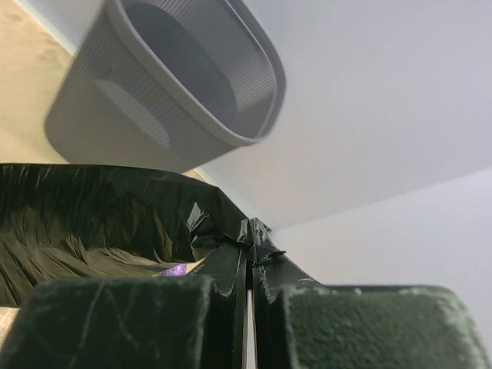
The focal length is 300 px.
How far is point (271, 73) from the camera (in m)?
0.494
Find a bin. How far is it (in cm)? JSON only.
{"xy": [173, 84], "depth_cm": 30.3}
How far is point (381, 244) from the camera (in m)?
0.578
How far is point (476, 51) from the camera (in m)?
0.426
